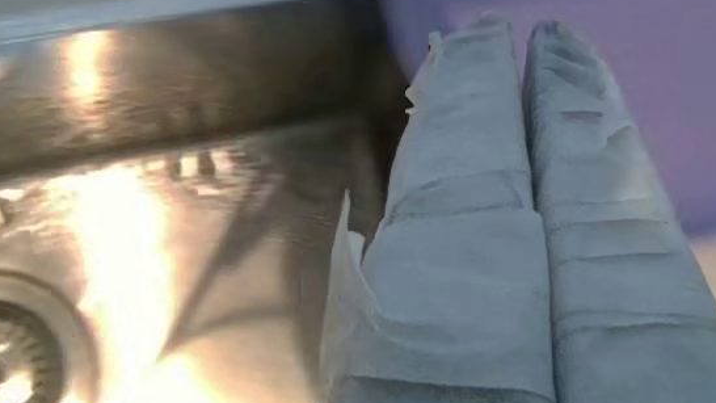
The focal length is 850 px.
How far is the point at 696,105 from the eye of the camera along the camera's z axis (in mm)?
321

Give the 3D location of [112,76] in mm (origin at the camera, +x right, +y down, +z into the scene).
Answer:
(-108, -55, 378)

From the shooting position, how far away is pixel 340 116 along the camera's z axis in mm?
516

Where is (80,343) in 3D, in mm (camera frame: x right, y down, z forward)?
(-156, 78, 505)

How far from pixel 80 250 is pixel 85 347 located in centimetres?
5.5

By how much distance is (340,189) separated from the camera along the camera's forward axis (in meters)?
0.53

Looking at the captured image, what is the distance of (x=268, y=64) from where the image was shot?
40.7cm

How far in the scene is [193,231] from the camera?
51.8 centimetres

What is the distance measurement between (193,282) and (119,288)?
41 millimetres

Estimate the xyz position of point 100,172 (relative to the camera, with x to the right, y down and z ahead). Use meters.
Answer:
(-0.150, -0.018, 0.509)

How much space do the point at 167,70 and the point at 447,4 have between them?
0.14 meters

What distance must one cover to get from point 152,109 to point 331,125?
0.410 feet

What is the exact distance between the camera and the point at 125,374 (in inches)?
19.97

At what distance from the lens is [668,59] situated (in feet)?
1.06

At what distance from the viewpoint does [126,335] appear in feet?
1.67

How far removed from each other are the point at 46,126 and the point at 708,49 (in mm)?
310

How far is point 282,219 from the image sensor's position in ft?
1.73
